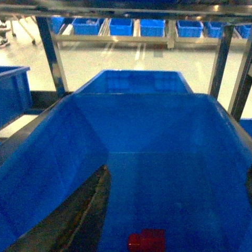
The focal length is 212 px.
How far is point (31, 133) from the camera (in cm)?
33.0
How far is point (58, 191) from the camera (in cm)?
38.9
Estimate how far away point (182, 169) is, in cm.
50.6
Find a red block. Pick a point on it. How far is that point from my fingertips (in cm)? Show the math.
Where the fingertips would meet: at (174, 179), depth ≈ 10.1 cm
Red block: at (147, 242), depth ≈ 30.8 cm
Forward = object depth - fingertip depth = 30.8 - 10.1 = 20.7 cm
Right of the fingertips ≈ -2.2 cm
Down from the fingertips ≈ 14.0 cm
Total distance = √(forward² + right² + down²) = √(20.7² + (-2.2)² + 14.0²) = 25.1 cm
